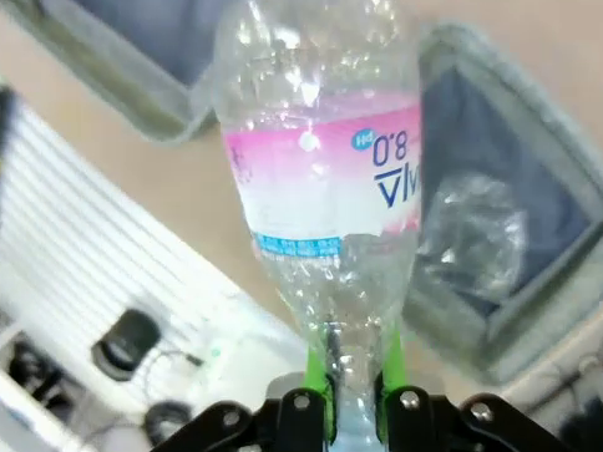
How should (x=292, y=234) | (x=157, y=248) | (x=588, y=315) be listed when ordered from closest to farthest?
(x=292, y=234), (x=588, y=315), (x=157, y=248)

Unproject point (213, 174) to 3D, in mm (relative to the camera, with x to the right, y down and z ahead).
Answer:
(-89, -52, 454)

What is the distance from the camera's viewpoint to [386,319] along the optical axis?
0.115 m

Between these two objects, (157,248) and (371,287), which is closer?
(371,287)

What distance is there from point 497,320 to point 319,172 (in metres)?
0.416

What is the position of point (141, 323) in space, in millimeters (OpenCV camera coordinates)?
(-261, 156, 701)

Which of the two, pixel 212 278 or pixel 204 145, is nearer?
pixel 204 145

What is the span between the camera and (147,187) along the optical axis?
473 mm

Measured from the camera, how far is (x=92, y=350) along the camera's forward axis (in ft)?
2.151

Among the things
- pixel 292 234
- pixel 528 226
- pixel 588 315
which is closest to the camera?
pixel 292 234

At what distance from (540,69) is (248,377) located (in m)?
0.526

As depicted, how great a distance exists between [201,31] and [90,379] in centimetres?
71.5

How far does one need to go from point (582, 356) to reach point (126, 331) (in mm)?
1457

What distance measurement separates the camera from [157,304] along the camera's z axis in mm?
706

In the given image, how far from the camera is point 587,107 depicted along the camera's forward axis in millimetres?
359

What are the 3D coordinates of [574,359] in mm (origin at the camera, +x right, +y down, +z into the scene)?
(955, 464, 1353)

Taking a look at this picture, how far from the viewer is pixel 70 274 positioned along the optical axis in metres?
0.718

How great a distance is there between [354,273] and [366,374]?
29 mm

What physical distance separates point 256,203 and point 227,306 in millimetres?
600

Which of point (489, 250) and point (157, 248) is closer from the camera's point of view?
point (489, 250)

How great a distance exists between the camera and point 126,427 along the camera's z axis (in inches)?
33.22

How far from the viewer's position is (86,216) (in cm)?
66.7

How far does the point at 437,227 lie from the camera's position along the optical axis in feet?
1.391
